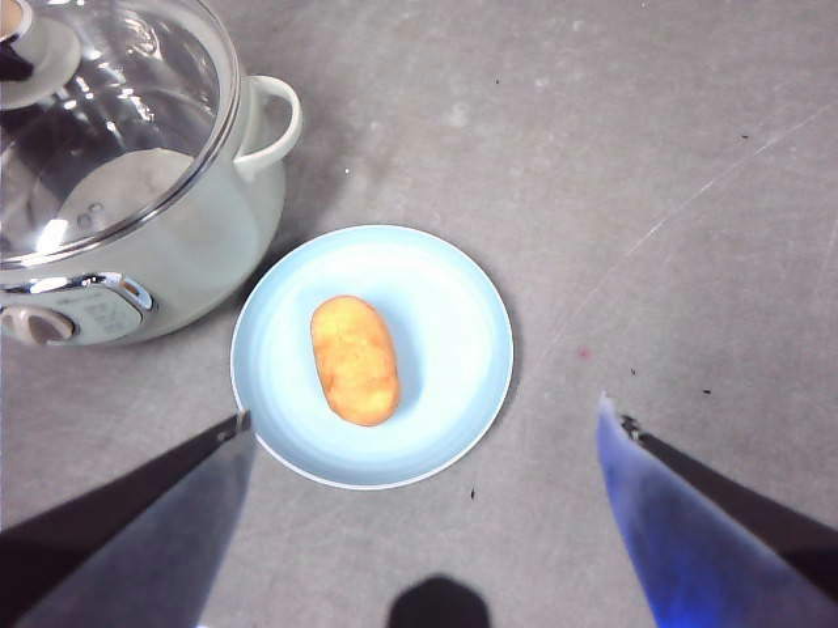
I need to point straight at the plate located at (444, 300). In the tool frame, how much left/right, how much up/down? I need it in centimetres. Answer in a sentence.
The alignment correction needed for the plate located at (444, 300) in gripper coordinates is 1.2 cm right and 8.3 cm down.
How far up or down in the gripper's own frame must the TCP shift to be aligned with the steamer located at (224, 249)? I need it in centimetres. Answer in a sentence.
In the gripper's own frame, the vertical correction needed to align with the steamer located at (224, 249) is 3.1 cm down.
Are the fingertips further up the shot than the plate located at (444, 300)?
No.
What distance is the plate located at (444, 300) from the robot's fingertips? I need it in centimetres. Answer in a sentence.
The plate located at (444, 300) is located 32.2 cm from the end effector's fingertips.
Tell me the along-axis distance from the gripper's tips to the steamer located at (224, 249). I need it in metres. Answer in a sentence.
Only counting the approach direction, the steamer located at (224, 249) is forward of the fingertip plane by 0.269 m.
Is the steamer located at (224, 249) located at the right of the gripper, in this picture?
No.
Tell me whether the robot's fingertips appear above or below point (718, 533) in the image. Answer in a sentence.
In the image, the robot's fingertips are above point (718, 533).
